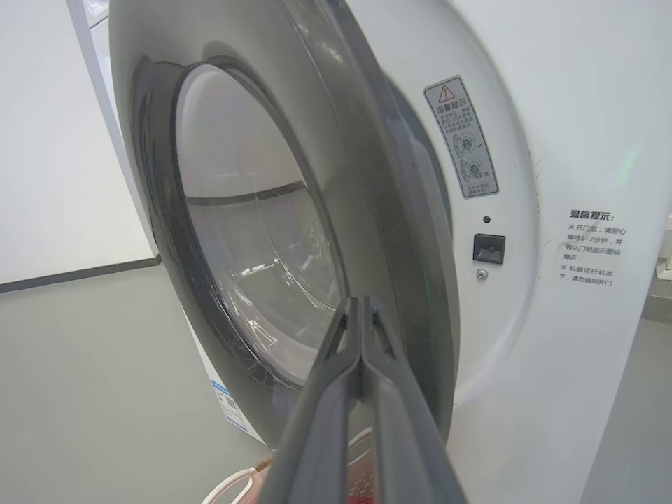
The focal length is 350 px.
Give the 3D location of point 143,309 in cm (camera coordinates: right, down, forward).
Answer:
(-65.9, 19.6, 118.4)

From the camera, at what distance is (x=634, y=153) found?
158 millimetres

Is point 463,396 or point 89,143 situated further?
point 89,143

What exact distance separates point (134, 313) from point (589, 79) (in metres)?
1.32

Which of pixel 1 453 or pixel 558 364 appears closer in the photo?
pixel 558 364

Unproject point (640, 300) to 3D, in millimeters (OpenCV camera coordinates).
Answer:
(168, 27, 179)

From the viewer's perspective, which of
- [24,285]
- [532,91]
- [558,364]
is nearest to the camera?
[532,91]

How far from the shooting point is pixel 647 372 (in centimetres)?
64.5

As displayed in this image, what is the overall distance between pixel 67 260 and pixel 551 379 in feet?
5.86

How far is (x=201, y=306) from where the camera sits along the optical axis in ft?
1.40

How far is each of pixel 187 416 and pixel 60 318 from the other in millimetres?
818

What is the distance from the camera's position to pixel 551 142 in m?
0.18

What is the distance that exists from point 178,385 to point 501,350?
770mm

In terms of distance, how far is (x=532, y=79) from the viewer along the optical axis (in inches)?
6.87

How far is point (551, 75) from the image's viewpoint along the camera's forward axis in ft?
0.55

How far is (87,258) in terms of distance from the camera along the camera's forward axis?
147.3cm

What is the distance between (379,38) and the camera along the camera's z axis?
8.95 inches

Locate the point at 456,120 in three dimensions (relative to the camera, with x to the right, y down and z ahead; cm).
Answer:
(7.8, -8.5, 21.7)

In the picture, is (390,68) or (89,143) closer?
(390,68)

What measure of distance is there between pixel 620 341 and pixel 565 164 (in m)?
0.11

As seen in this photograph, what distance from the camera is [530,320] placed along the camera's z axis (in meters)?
0.22

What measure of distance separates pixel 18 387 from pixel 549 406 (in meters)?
1.15

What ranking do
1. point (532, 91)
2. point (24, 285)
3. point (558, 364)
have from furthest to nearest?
1. point (24, 285)
2. point (558, 364)
3. point (532, 91)
